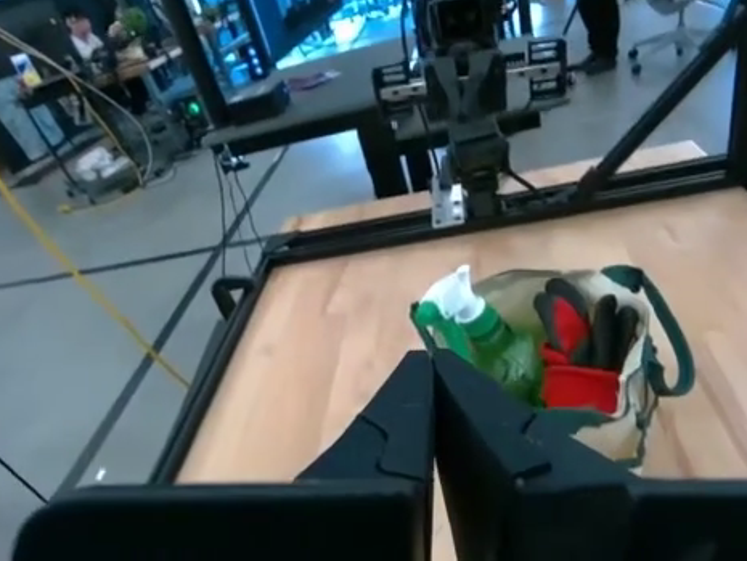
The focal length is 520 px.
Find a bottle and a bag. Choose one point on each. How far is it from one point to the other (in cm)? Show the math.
Bottle: pixel (455, 312), depth ≈ 40.1 cm
Bag: pixel (612, 433), depth ≈ 33.7 cm
Offset across the image ≈ 11.9 cm
Depth offset = 40.1 - 33.7 = 6.4 cm
Total distance = sqrt(offset across the image^2 + depth offset^2) = sqrt(11.9^2 + 6.4^2) = 13.5 cm
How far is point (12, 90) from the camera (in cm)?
434.2
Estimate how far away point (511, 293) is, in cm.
45.1
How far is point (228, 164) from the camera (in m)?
1.224
